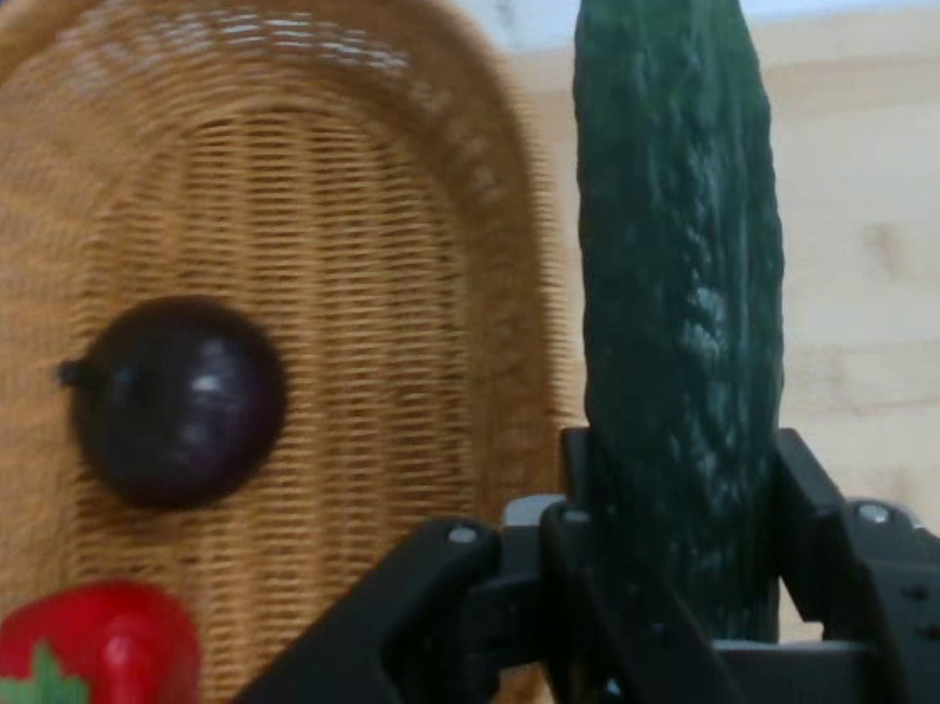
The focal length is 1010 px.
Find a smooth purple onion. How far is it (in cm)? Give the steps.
Pixel: (179, 399)
Opposite edges: (112, 325), (243, 483)
Span in the image = sqrt((243 - 112)^2 + (483 - 325)^2) = 205 px
Real span ≈ 7.4 cm
Distance from the camera = focal length * real span / span in the image = 1010 * 7.4 / 205 = 36.5 cm
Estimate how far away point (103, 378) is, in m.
0.359
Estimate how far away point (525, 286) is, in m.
0.368
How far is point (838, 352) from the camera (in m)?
0.403
